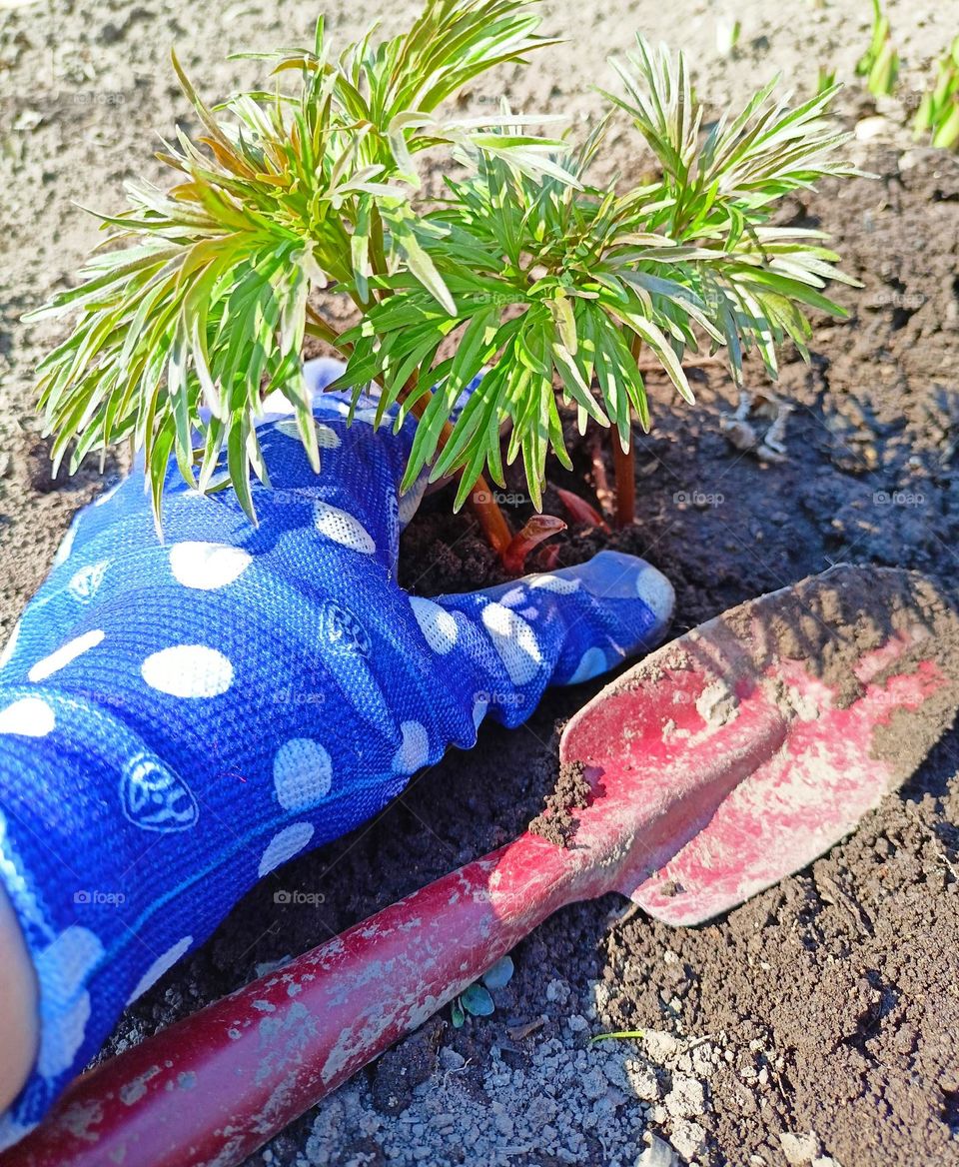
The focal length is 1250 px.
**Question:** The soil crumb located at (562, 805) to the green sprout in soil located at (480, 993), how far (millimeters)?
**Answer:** 43 millimeters

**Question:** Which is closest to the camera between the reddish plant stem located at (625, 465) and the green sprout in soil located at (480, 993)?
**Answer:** the green sprout in soil

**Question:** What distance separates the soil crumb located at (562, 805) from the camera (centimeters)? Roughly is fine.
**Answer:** 27 centimeters

